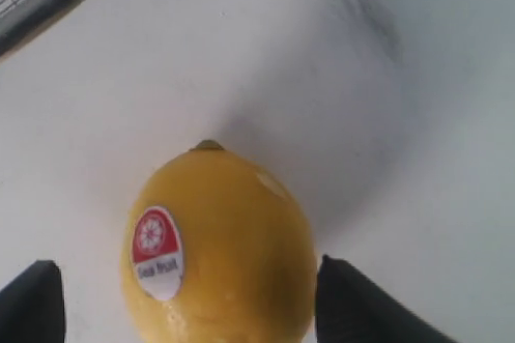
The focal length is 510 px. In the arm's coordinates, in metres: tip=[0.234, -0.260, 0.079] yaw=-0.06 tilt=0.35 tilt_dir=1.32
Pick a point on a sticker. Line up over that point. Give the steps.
Sticker: at (156, 255)
Where the gripper would land: (189, 293)
Offset right in the image ~ -0.007 m
Offset up in the image ~ 0.008 m
Image right, in the arm's axes = (cos(yaw), sin(yaw)) = (cos(-0.06), sin(-0.06)) = (0.998, -0.060)
Image up, in the arm's axes = (-sin(yaw), cos(yaw)) = (0.060, 0.998)
Move = offset right * image right + offset up * image up = -0.007 * (0.998, -0.060) + 0.008 * (0.060, 0.998) = (-0.007, 0.008) m
New position = tip + move = (0.234, -0.260) + (-0.007, 0.008) = (0.227, -0.252) m
Length of the move = sqrt((-0.007)**2 + 0.008**2) = 0.011 m
Lined up before moving (within 0.02 m)? 0.011 < 0.02, so yes
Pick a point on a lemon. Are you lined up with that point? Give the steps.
Lemon: at (219, 263)
Where the gripper would land: (189, 293)
Offset right in the image ~ 0.007 m
Offset up in the image ~ 0.006 m
Image right, in the arm's axes = (cos(yaw), sin(yaw)) = (cos(-0.06), sin(-0.06)) = (0.998, -0.060)
Image up, in the arm's axes = (-sin(yaw), cos(yaw)) = (0.060, 0.998)
Move = offset right * image right + offset up * image up = 0.007 * (0.998, -0.060) + 0.006 * (0.060, 0.998) = (0.007, 0.006) m
New position = tip + move = (0.234, -0.260) + (0.007, 0.006) = (0.241, -0.254) m
Length of the move = sqrt(0.007**2 + 0.006**2) = 0.009 m
Lined up (within 0.02 m)? 0.009 < 0.02, so yes
